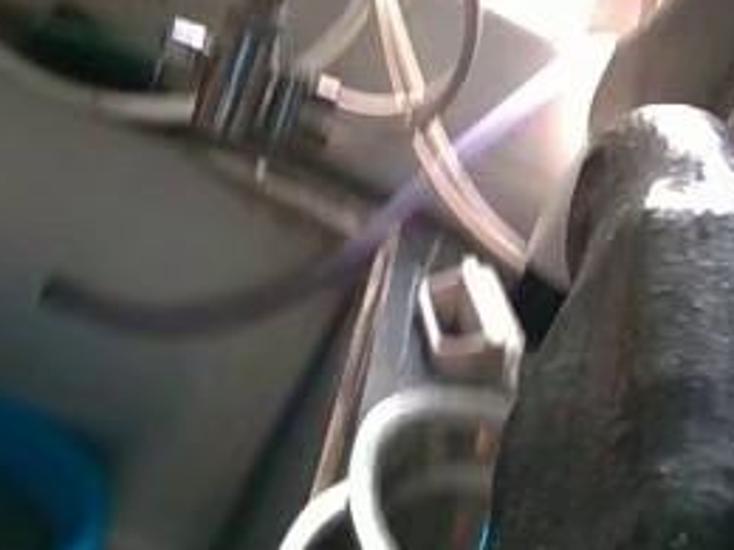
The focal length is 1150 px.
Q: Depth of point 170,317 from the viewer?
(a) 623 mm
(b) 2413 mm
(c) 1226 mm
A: (a)
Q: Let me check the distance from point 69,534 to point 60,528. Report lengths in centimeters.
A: 0.8 cm.
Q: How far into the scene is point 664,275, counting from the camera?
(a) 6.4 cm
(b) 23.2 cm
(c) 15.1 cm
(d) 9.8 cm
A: (a)
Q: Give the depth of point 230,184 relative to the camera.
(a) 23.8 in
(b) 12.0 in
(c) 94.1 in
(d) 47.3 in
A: (a)
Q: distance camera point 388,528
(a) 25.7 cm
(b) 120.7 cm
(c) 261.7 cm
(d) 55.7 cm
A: (a)
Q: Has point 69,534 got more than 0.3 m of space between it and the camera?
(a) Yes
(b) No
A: (a)
